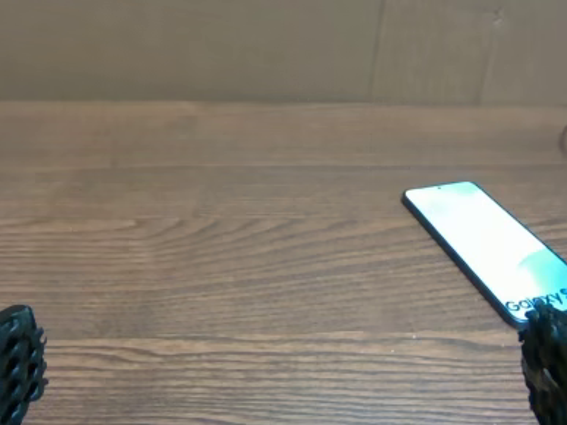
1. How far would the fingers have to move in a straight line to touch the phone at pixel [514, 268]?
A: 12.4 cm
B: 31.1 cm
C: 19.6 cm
B
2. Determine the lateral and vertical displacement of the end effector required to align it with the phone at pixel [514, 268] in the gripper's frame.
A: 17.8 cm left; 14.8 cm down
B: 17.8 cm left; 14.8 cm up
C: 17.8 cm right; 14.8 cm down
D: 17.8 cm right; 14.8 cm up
C
